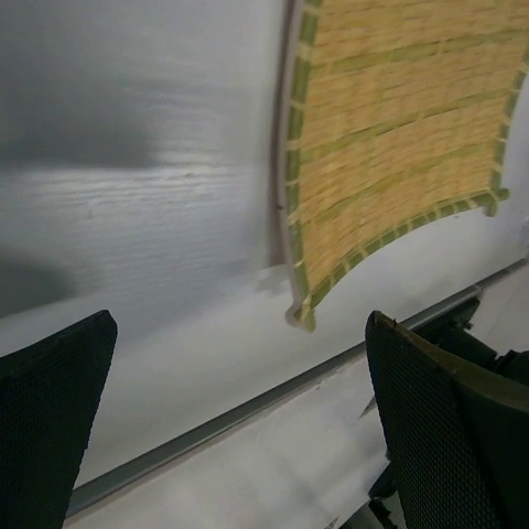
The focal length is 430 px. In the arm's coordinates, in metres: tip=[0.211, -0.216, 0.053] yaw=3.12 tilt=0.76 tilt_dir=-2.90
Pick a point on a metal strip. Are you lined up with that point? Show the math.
Metal strip: pixel (150, 462)
Where the gripper would land if lowered vertically: (172, 262)
Gap right in the picture ≈ -0.031 m
Gap up in the picture ≈ -0.129 m
Picture right, in the arm's axes = (cos(yaw), sin(yaw)) = (cos(3.12), sin(3.12)) = (-1.000, 0.022)
Picture up, in the arm's axes = (-sin(yaw), cos(yaw)) = (-0.022, -1.000)
Move = gap right · picture right + gap up · picture up = -0.031 · (-1.000, 0.022) + (-0.129) · (-0.022, -1.000) = (0.034, 0.128) m
Target = tip + move = (0.211, -0.216) + (0.034, 0.128) = (0.245, -0.088) m
Length of the move = √(0.034² + 0.128²) = 0.132 m
Lined up (within 0.02 m)? 0.132 ≥ 0.02, so no
